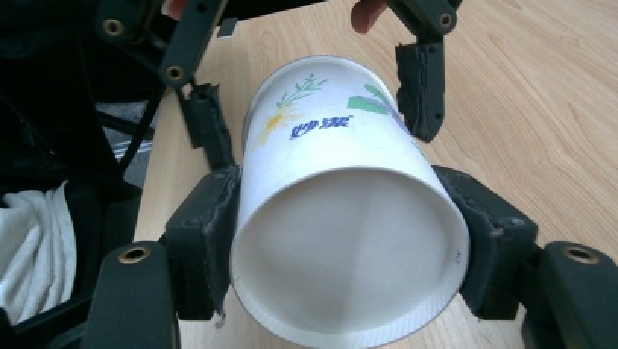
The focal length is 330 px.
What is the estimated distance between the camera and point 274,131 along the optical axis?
0.083 meters

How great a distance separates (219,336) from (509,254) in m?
0.171

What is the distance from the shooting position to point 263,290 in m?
0.076

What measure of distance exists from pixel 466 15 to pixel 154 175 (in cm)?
36.3

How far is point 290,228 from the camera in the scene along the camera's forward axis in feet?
0.232

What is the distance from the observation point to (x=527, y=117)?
258mm

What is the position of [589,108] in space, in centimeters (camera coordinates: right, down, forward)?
(21.8, -5.1, 25.4)

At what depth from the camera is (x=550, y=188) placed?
8.51 inches

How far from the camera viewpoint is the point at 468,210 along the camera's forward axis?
0.242 ft

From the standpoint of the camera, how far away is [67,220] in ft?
0.871

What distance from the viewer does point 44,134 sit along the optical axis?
0.366 metres

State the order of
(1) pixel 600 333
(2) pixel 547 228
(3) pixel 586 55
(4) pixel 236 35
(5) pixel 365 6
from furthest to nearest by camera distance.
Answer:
(4) pixel 236 35 > (3) pixel 586 55 > (2) pixel 547 228 > (5) pixel 365 6 > (1) pixel 600 333

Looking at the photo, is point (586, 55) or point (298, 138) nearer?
point (298, 138)

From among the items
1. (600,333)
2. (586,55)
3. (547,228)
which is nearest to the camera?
(600,333)

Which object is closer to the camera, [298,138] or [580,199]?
[298,138]

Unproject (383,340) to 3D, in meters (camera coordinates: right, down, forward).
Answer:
(0.018, 0.040, 0.079)

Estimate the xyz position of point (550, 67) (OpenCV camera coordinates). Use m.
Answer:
(0.213, -0.095, 0.290)

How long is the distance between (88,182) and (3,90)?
124 mm

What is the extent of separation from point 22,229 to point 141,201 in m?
0.080

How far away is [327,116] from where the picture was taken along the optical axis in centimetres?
8.0

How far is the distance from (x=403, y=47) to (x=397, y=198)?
0.095 metres

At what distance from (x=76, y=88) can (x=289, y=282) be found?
1.309ft

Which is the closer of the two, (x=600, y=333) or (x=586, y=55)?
(x=600, y=333)
